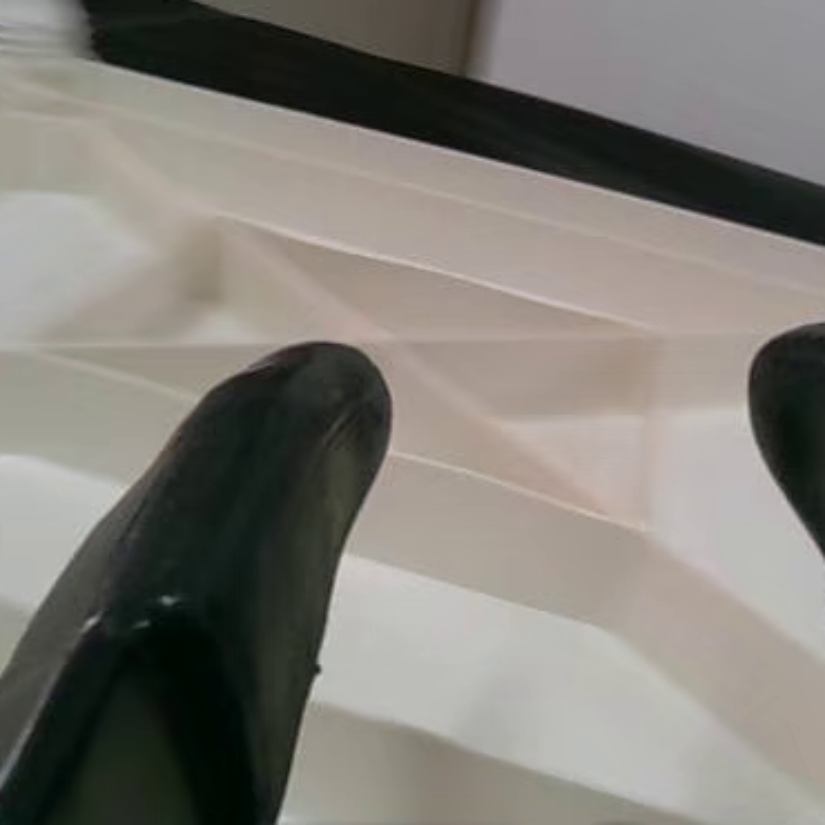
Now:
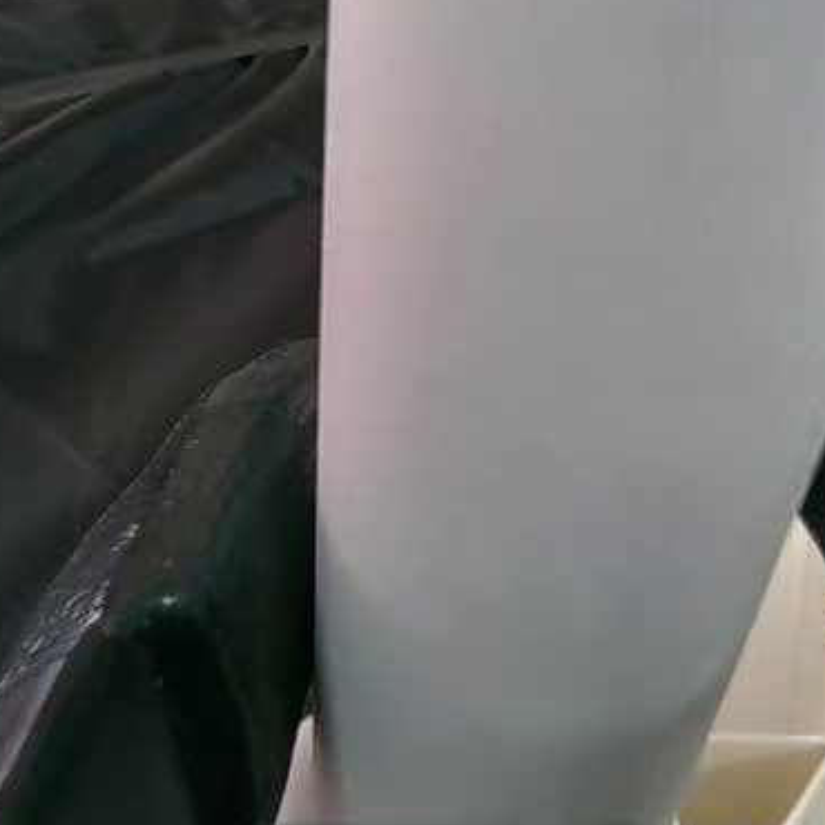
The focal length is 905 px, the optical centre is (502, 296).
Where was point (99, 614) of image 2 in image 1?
on the gripper
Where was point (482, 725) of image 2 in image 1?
out of view
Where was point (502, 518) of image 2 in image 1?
out of view
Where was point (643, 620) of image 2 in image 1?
out of view
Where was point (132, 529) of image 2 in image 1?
on the gripper
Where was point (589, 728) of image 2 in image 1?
out of view
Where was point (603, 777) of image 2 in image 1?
out of view
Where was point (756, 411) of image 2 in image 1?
out of view
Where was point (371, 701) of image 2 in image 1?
out of view
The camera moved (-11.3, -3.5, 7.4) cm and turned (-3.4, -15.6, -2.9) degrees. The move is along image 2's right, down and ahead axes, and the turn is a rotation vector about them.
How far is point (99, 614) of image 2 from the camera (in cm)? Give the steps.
In image 1: it moves with the camera, so can't triangulate
Depth by eye ≈ 5.7 cm
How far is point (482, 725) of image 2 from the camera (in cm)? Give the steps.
In image 1: out of view, so can't triangulate
Depth by eye ≈ 6.8 cm
